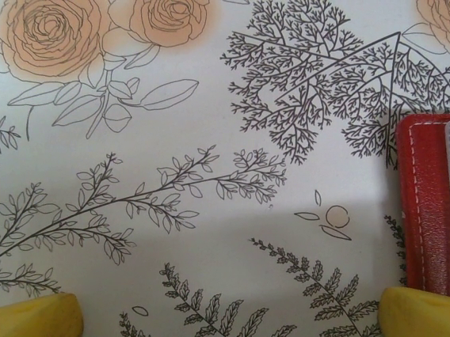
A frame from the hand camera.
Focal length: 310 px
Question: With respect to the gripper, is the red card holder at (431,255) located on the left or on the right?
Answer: right

